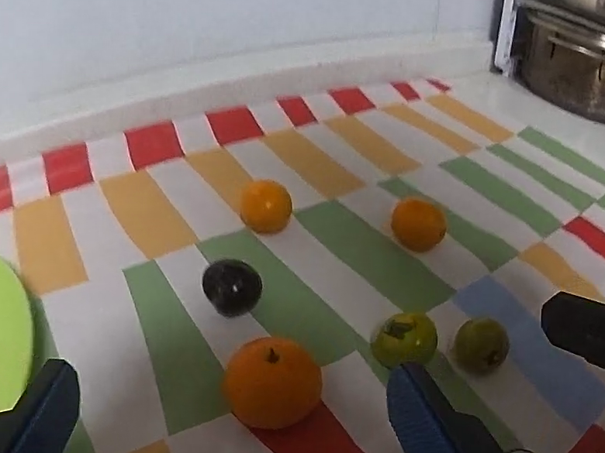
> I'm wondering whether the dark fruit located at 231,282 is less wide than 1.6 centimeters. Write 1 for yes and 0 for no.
0
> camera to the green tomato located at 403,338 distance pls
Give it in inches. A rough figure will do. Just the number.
8
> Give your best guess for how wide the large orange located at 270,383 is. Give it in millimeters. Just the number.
38
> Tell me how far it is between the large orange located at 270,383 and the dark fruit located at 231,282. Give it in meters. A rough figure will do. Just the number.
0.07
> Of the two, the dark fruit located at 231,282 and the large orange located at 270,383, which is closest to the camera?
large orange
